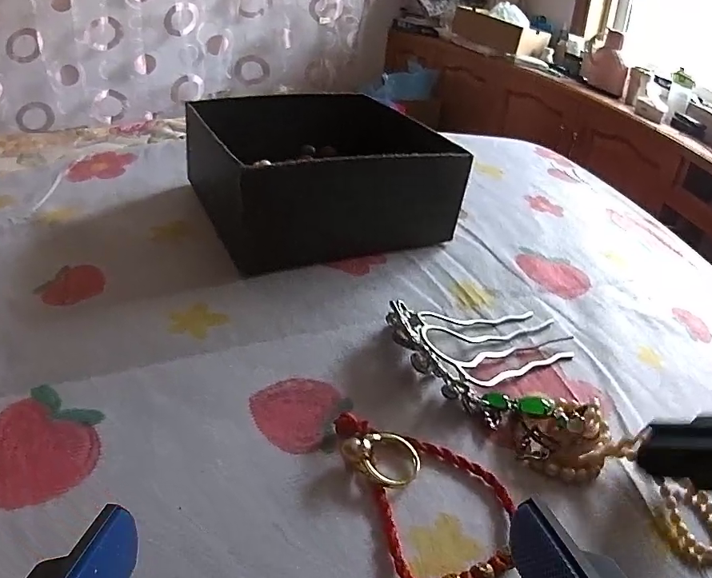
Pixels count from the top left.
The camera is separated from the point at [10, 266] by 0.221 meters.
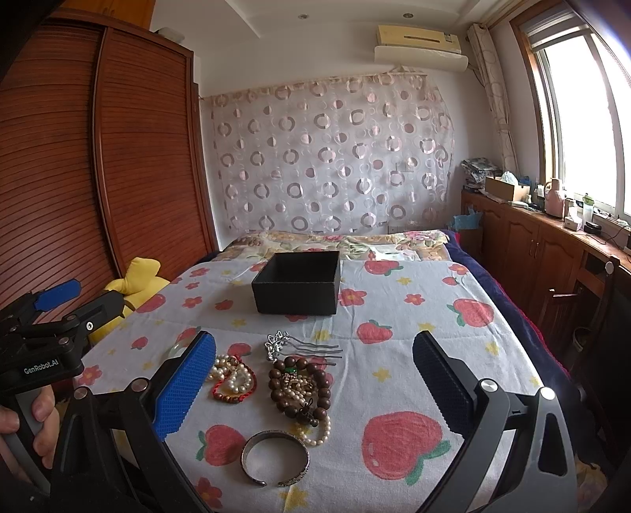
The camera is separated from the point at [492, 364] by 0.221 meters.
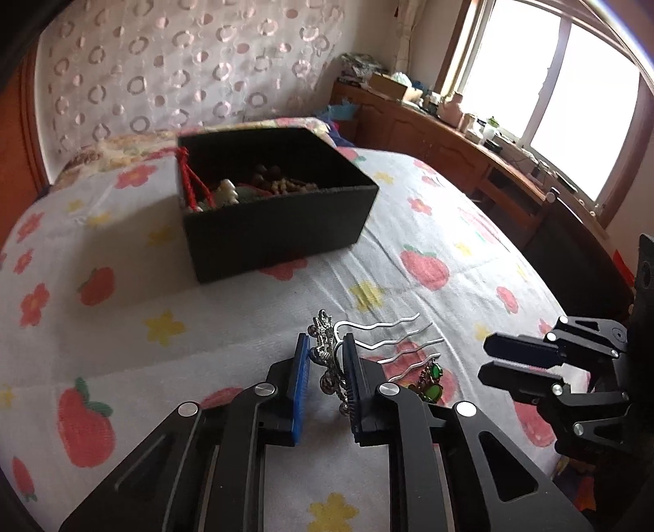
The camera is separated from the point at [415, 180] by 0.334 meters.
